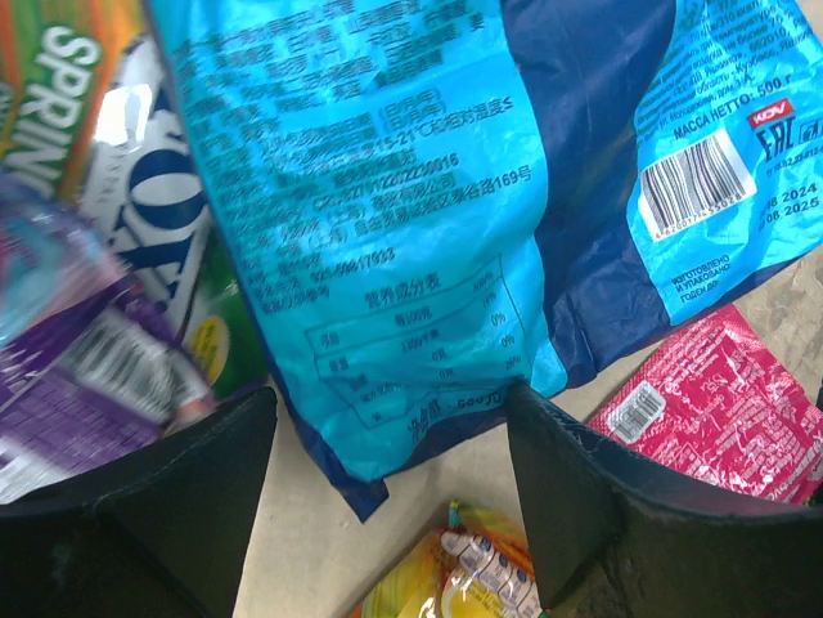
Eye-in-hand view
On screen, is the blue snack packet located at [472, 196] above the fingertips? yes
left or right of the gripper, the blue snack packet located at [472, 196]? right
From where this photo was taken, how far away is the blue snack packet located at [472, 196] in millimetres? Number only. 109
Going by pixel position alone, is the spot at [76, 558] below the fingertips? yes
